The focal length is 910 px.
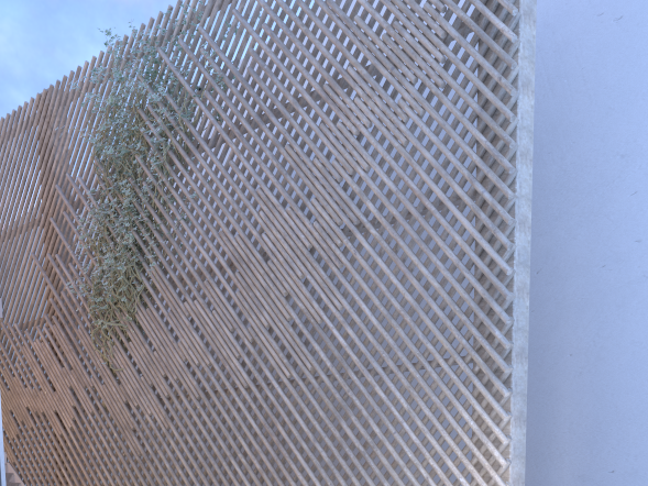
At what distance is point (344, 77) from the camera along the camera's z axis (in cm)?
565

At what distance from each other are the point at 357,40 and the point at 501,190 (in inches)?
53.4

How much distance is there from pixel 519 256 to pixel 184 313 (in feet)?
8.80

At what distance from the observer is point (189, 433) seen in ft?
21.0

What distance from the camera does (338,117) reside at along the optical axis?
227 inches

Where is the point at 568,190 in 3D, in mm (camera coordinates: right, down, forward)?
(1396, -289, 5691)

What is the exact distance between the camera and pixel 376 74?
5.72 meters

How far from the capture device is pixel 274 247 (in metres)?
5.90

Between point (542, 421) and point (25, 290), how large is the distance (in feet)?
16.0

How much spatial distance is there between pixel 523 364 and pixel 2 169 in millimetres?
5815

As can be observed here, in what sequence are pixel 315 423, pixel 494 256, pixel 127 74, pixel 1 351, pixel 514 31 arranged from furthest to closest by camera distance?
pixel 1 351 > pixel 127 74 > pixel 315 423 > pixel 514 31 > pixel 494 256

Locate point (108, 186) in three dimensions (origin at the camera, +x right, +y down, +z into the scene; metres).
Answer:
(-1.55, -0.34, 7.44)

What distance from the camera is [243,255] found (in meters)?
6.11

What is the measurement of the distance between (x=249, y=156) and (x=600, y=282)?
7.55ft

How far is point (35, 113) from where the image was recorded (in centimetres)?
860

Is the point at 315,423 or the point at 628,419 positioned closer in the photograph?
the point at 628,419

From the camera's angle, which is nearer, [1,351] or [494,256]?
[494,256]

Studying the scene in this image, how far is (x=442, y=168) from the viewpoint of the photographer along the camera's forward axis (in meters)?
5.00

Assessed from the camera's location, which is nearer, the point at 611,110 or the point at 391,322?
the point at 391,322

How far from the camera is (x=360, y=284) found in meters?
5.29

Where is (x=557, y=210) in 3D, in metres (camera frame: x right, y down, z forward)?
(1.35, -0.19, 5.73)

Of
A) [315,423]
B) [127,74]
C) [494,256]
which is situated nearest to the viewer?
[494,256]

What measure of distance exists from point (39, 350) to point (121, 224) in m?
1.53
